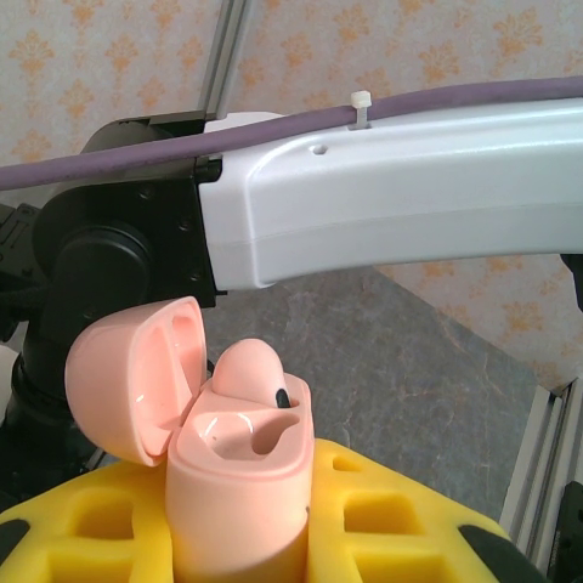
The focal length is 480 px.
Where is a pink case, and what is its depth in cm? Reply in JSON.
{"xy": [141, 397], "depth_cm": 6.5}
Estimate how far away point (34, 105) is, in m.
0.626
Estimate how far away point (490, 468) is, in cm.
49.8
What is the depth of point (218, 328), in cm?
54.2
